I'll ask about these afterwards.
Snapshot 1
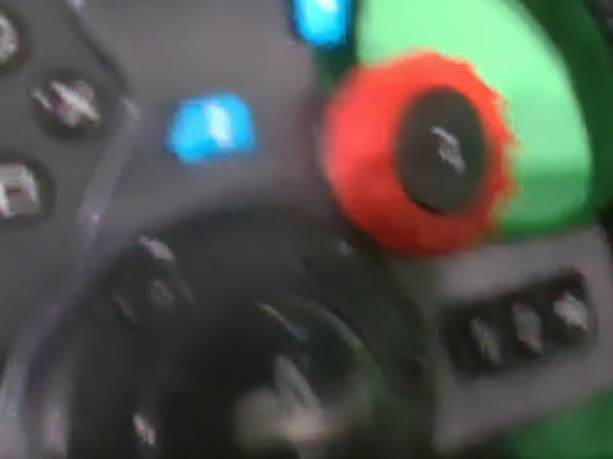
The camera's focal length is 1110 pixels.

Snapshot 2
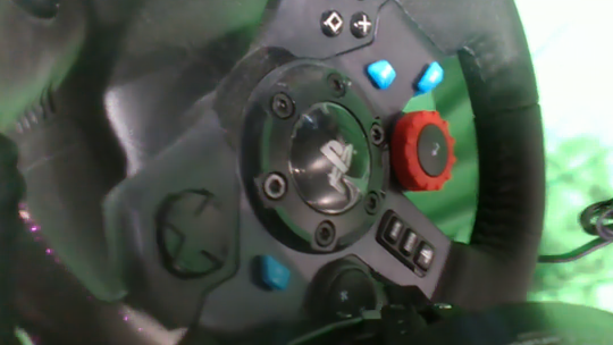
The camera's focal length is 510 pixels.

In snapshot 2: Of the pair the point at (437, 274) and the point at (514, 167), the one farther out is the point at (514, 167).
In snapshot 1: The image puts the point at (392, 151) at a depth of 18.2 centimetres.
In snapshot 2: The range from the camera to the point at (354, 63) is 19.1 centimetres.
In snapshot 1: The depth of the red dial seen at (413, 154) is 18.4 centimetres.
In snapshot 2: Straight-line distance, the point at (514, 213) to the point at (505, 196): 1.0 centimetres.
